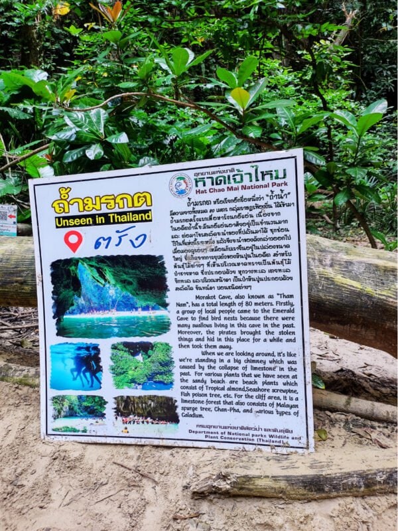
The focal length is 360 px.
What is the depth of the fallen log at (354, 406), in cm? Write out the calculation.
Opposite edges: (312, 397), (397, 415)
Physical size ≈ 36.4 cm
Size in the image = √((397 - 312)² + (415 - 397)²) = 87 px
Distance from the camera = focal length · physical size / size in the image = 360 · 36.4 / 87 = 150.6 cm
